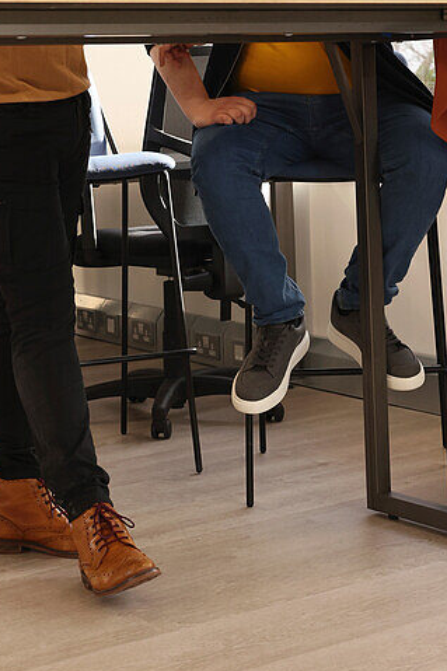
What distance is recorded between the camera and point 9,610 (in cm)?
249

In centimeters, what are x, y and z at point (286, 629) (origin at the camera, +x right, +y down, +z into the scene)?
(10, 47, 233)

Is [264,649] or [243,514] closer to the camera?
[264,649]

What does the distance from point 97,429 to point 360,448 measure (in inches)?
32.1

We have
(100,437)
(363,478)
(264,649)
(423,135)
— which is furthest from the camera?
(100,437)

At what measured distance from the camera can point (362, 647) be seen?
224 centimetres

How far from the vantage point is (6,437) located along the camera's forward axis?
2745 millimetres

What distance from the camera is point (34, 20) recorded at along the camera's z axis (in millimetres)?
1878

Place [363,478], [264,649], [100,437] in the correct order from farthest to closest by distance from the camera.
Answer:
1. [100,437]
2. [363,478]
3. [264,649]

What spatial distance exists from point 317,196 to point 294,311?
1759mm

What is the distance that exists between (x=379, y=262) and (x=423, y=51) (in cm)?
172

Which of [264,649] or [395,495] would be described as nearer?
[264,649]

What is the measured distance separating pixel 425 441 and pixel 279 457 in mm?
369

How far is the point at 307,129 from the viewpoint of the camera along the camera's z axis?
2846 millimetres

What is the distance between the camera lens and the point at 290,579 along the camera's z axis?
257 cm

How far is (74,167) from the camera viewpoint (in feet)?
8.37

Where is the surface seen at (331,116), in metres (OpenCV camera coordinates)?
(0.22, -0.44, 2.84)

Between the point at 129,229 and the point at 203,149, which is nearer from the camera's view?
the point at 203,149

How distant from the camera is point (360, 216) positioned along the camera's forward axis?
2743 millimetres

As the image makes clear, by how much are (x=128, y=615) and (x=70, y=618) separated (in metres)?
0.10

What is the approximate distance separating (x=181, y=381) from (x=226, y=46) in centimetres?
127

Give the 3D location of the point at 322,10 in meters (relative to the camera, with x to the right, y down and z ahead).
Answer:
(0.15, -0.49, 2.11)

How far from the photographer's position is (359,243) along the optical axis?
2.74 metres
